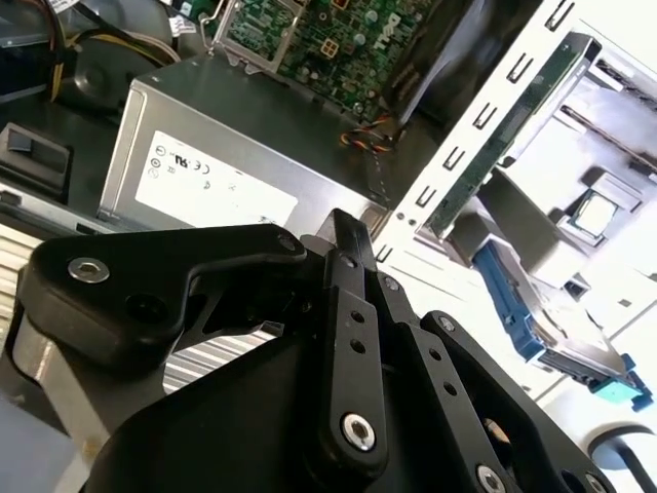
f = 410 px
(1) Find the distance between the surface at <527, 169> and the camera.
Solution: 358 mm
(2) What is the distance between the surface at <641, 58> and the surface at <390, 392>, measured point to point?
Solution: 371 mm
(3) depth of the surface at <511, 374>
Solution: 506 mm
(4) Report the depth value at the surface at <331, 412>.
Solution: 62 mm
